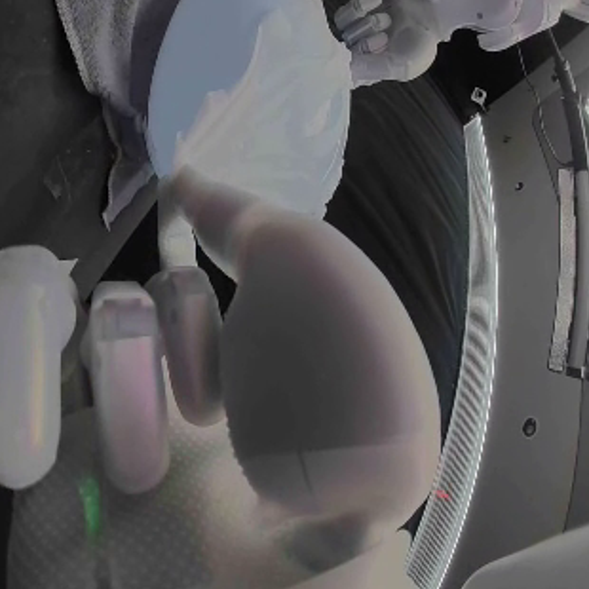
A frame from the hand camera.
Estimate the distance from the camera to the spot at <63, 48>.
about 6.7 cm
Estimate the distance from the camera to the spot at <76, 160>.
about 12.8 cm
Estimate the distance from the camera to the spot at <116, 109>.
about 12.2 cm
Estimate the distance from the camera to the spot at <65, 80>.
about 8.0 cm
Estimate the distance from the camera to the spot at <386, 126>.
about 132.2 cm
Estimate the distance from the camera to the spot at <441, 132>.
about 179.0 cm
Check: the spot at <403, 206> nearer than 200 cm to camera?
yes
Please determine how far apart the spot at <116, 109> and the spot at <386, 126> are.
about 151.9 cm
